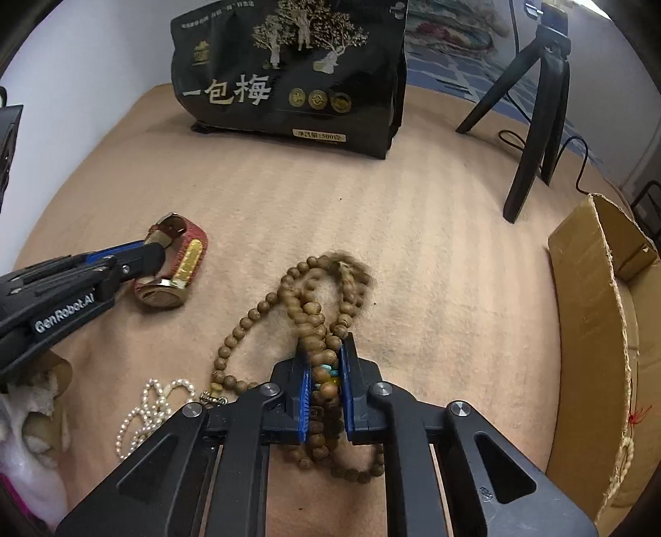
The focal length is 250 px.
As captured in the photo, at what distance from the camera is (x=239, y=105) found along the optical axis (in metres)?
0.186

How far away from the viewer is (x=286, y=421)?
0.069 meters

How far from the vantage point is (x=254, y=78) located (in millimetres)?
165

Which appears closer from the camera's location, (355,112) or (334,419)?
(334,419)

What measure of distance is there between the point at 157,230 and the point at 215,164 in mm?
91

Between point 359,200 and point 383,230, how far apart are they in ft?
0.095

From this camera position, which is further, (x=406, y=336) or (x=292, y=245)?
(x=292, y=245)

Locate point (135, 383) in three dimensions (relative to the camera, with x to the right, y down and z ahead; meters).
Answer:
(-0.114, 0.066, 0.110)

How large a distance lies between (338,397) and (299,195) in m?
0.131

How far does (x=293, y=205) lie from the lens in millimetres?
167

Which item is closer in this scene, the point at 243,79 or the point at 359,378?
the point at 359,378

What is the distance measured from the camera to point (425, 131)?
216mm

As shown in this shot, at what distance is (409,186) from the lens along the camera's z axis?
0.174 meters

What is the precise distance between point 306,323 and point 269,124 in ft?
0.592

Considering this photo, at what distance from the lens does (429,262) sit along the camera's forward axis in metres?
0.143

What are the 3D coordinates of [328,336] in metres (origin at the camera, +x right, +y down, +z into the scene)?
(0.002, 0.027, 0.111)

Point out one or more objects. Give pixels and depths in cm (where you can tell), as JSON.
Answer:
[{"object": "watch", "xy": [186, 264], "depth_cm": 12.7}, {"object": "black tripod", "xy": [537, 103]}, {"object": "white pearl strand", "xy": [152, 400]}, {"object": "open cardboard box", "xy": [586, 313]}]

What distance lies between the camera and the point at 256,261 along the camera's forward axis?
147 millimetres
